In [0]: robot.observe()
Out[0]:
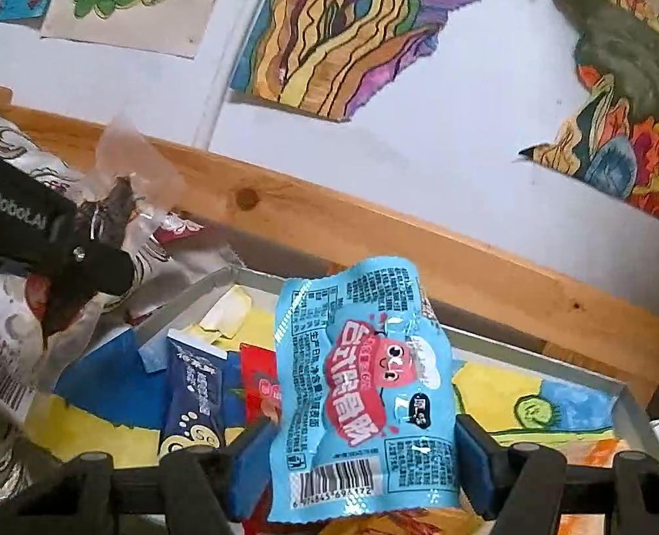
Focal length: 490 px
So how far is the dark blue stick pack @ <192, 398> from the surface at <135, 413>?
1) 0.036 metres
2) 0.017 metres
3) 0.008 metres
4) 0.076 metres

1

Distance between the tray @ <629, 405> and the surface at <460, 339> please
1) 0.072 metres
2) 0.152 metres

2

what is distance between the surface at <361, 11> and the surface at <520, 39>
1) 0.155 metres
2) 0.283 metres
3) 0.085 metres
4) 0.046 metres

1

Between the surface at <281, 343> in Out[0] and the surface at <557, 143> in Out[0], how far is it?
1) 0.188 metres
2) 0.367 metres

2

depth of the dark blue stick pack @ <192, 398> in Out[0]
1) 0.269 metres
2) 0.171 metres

1

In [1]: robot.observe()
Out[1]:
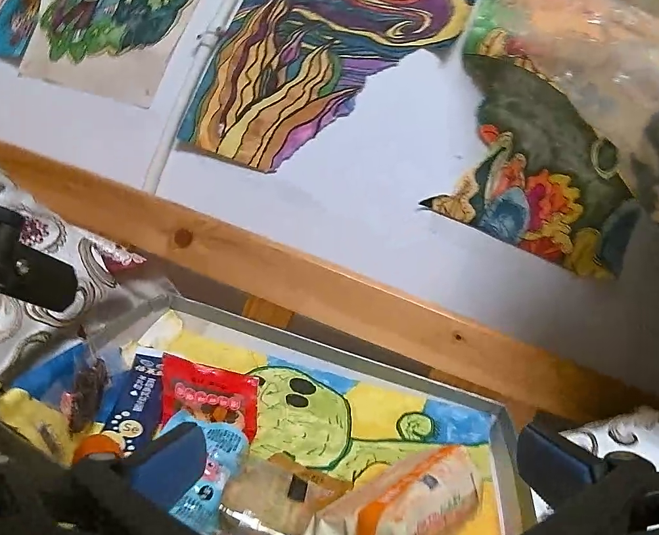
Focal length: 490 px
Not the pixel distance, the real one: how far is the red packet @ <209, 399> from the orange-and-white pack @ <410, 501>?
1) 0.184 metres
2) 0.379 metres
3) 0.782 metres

1

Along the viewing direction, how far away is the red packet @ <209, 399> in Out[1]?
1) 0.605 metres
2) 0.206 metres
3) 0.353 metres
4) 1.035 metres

3

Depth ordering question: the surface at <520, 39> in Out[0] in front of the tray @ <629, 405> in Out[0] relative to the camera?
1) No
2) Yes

1

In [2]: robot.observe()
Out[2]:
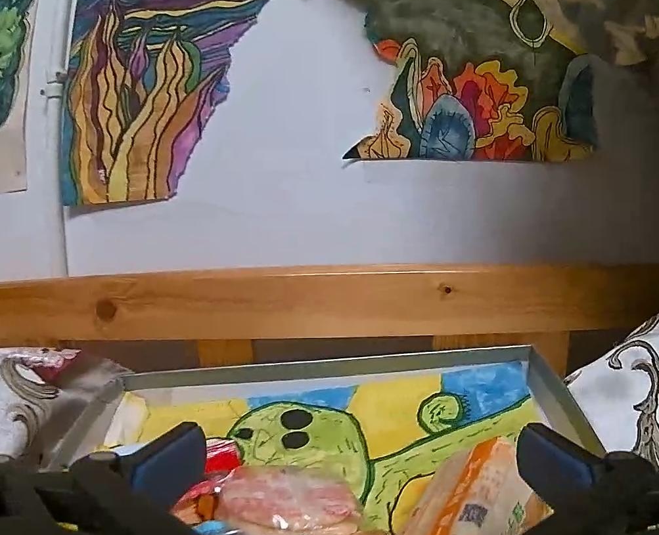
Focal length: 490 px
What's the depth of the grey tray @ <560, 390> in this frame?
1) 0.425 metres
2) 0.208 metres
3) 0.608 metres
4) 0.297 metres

4

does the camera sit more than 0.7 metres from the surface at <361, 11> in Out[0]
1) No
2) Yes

1

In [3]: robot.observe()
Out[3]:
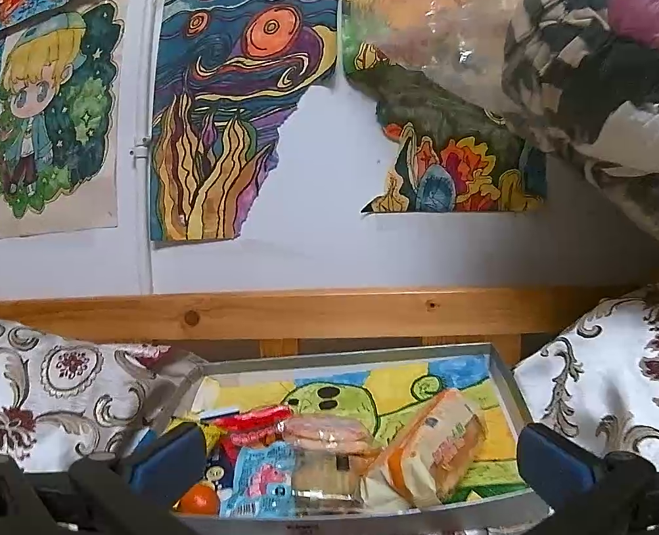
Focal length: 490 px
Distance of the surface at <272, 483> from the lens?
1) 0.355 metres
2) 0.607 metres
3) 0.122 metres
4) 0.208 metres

1

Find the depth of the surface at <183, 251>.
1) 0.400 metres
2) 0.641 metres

2

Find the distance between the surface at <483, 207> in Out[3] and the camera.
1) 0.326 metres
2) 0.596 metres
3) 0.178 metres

2

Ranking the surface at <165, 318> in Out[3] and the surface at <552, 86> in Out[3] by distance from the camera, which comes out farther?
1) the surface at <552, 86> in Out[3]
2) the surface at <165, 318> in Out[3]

2

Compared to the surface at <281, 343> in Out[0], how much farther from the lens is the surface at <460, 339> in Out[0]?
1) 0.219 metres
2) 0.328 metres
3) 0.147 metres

1

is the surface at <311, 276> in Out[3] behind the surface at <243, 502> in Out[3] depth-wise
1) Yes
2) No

1

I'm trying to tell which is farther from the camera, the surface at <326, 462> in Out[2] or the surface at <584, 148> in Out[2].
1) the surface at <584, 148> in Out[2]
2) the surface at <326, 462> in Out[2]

1

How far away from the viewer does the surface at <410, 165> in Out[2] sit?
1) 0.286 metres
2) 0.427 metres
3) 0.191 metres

2

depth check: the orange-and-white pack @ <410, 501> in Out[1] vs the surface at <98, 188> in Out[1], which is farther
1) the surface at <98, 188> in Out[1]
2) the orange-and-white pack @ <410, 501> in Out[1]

1

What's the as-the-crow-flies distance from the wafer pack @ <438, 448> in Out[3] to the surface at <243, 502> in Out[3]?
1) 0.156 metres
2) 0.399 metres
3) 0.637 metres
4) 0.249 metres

1

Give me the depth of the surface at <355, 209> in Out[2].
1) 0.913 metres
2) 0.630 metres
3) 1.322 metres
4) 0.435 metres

4

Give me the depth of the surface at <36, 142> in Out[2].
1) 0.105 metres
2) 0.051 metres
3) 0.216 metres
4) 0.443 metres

4

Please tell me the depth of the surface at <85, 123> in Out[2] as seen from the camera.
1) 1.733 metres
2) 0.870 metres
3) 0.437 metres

3

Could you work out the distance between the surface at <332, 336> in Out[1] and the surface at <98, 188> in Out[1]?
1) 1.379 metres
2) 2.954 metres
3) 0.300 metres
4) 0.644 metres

3

